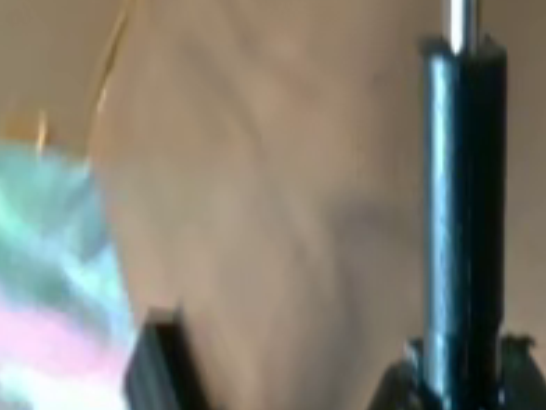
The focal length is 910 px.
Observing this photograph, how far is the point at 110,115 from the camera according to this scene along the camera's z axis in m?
0.903

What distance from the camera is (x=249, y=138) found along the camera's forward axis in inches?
23.24

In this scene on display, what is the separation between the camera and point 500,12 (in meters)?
0.366

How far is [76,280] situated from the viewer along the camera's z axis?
3.504ft

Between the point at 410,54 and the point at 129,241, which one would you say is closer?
the point at 410,54

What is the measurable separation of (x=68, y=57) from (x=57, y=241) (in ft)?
0.707

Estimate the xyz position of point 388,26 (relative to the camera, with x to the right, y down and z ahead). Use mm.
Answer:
(59, -90, 451)

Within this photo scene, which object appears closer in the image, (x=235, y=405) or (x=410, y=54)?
(x=410, y=54)

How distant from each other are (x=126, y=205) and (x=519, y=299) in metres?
0.518

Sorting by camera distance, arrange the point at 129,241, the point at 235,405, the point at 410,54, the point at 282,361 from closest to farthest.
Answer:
the point at 410,54 < the point at 282,361 < the point at 235,405 < the point at 129,241

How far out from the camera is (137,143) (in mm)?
802

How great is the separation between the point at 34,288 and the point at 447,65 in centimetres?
101.6

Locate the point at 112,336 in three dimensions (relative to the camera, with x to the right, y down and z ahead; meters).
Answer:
(-0.179, 0.149, 1.126)

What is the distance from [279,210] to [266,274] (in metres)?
0.038

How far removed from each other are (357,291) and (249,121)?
0.189m

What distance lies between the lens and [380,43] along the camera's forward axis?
0.455 metres

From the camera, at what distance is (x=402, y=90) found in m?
0.428

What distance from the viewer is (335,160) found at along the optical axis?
1.576 feet

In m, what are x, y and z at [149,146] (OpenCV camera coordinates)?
(-0.099, -0.050, 0.776)

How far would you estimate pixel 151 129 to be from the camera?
776 mm

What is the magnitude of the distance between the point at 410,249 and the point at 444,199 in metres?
0.322

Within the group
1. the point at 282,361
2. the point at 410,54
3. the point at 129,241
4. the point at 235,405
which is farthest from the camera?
the point at 129,241
